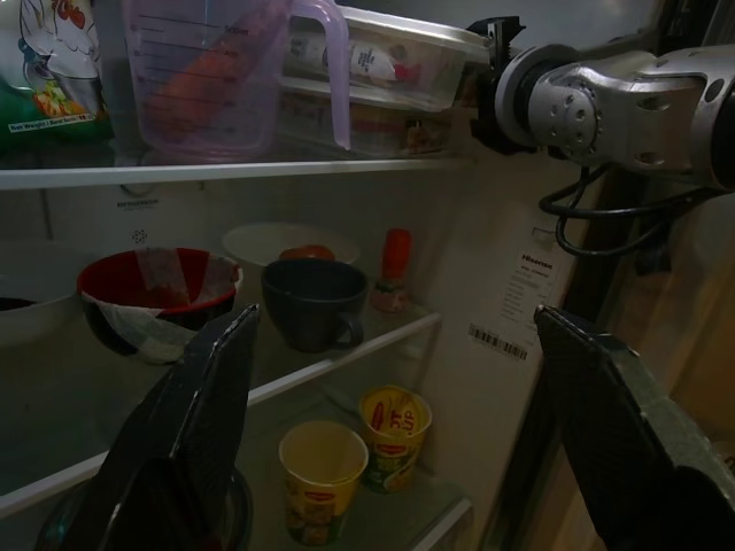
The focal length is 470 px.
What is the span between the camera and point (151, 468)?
0.205 feet

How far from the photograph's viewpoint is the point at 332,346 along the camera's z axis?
40.1 cm

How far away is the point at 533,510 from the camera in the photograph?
0.49m

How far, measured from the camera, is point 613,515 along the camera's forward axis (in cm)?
7.3

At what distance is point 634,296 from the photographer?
394 millimetres

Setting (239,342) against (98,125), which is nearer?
(239,342)

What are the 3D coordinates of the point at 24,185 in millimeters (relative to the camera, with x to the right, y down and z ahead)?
(-162, -39, 215)

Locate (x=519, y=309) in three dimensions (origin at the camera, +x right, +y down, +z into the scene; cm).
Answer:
(15.2, 4.2, 46.1)

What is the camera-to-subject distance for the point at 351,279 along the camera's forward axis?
0.44 metres

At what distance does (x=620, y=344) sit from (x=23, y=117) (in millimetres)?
289

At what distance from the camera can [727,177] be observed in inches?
8.26

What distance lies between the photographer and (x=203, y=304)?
0.34 meters

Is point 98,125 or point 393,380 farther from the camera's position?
point 393,380

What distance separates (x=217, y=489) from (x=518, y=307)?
1.392 feet

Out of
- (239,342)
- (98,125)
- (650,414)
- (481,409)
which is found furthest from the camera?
(481,409)

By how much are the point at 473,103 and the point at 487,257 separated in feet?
0.53

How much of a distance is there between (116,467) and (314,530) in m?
0.45

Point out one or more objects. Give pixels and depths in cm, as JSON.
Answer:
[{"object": "purple jug", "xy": [217, 76], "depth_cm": 28.7}]
